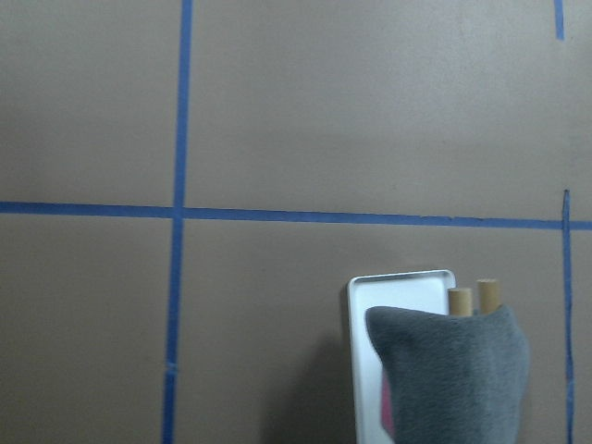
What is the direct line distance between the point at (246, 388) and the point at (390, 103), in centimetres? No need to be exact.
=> 31 centimetres.
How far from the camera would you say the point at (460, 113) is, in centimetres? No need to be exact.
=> 45 centimetres.
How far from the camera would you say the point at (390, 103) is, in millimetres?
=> 434 millimetres.
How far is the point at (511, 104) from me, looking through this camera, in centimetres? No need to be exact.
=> 46 centimetres.
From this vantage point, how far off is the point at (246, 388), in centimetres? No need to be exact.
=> 39 centimetres.
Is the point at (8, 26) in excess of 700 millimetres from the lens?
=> No.
